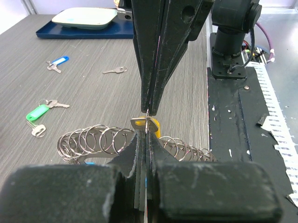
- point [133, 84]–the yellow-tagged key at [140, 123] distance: 25 cm
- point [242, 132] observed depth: 30 cm
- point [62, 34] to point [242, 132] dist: 58 cm
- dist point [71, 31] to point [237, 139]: 58 cm
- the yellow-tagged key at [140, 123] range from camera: 17 cm
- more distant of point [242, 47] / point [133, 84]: Point [242, 47]
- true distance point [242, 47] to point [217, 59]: 10 cm
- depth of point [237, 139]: 30 cm
